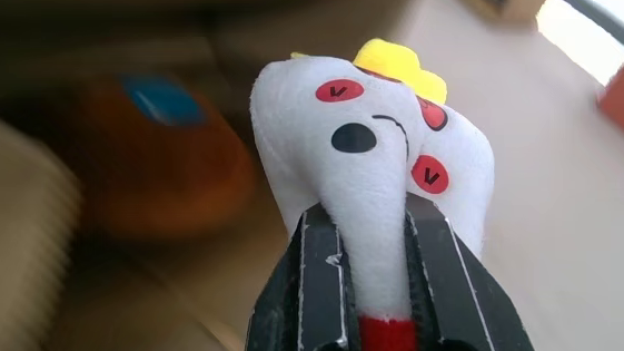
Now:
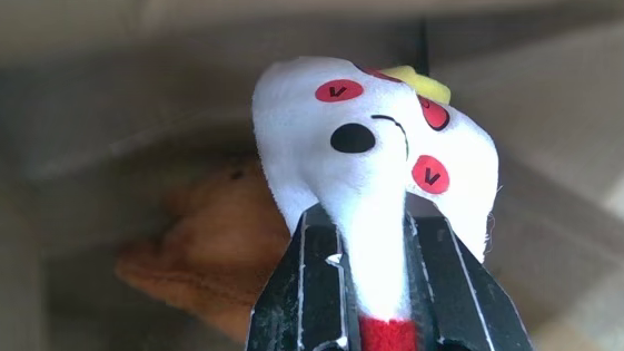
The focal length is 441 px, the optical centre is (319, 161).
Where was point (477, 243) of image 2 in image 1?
on the gripper
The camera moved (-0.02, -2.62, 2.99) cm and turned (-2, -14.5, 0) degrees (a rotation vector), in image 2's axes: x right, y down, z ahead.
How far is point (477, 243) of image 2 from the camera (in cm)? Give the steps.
Same point in image 1: it moves with the camera, so can't triangulate
Estimated depth: about 11.0 cm
